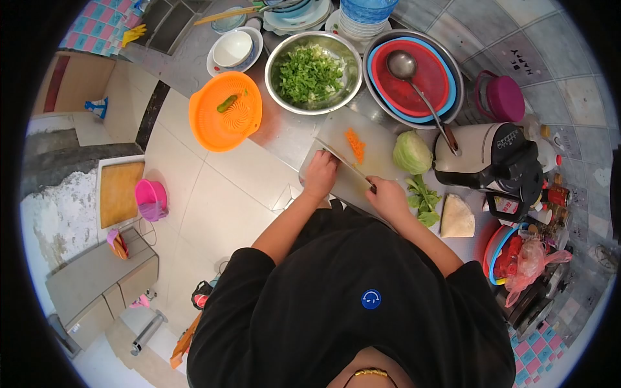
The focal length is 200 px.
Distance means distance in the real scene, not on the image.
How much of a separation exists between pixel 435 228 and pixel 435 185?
0.494 feet

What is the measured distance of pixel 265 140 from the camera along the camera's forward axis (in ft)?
1.892

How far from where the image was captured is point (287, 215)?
447 millimetres

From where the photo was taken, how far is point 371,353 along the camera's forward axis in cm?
15.6

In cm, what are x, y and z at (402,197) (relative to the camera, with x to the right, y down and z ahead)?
(17.0, 0.4, 41.3)

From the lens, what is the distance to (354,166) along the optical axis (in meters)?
0.541

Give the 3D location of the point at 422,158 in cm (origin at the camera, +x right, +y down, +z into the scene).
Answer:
(25.6, -9.7, 46.7)

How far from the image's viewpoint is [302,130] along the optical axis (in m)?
0.557

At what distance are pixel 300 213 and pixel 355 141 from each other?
251mm

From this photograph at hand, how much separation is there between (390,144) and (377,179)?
19.8 centimetres

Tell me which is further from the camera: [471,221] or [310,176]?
[471,221]

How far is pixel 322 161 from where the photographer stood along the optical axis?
1.591 feet

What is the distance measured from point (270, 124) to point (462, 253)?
2.756 ft

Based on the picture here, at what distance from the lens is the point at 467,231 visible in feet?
1.937

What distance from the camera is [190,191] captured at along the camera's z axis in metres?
1.454

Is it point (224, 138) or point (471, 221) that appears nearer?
point (224, 138)

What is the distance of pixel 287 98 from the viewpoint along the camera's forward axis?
505mm

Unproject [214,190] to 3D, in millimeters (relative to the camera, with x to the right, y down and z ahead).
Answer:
(-907, -38, 1459)

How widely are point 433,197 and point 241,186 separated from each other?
1.341 m

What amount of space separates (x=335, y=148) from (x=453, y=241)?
54.1 cm
